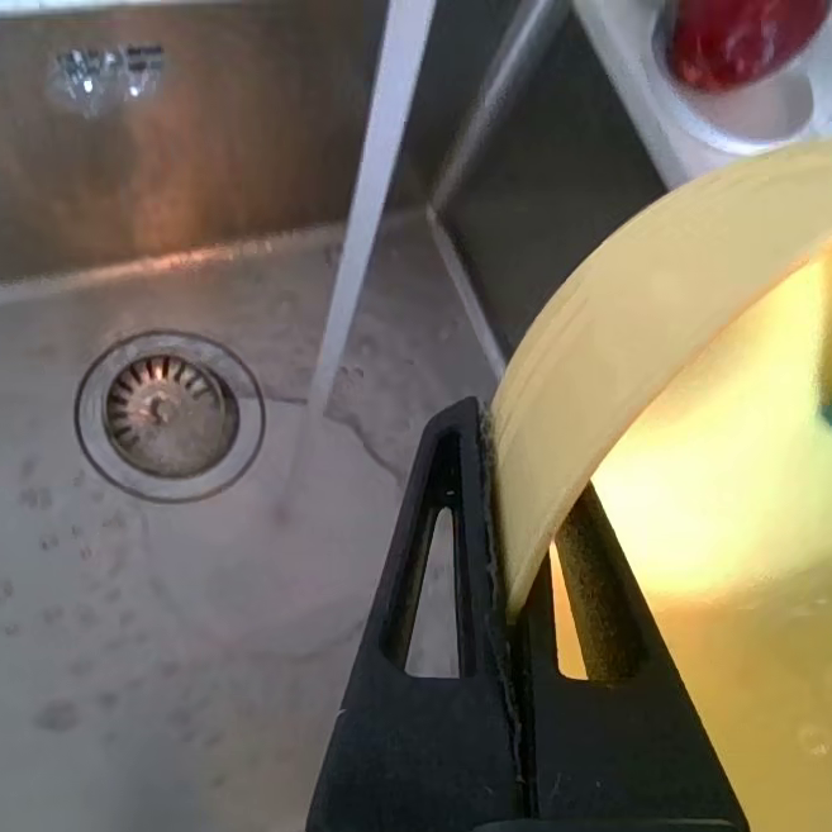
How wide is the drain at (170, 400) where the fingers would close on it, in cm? Roughly 11.7 centimeters
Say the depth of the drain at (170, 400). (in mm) Roughly 551 millimeters
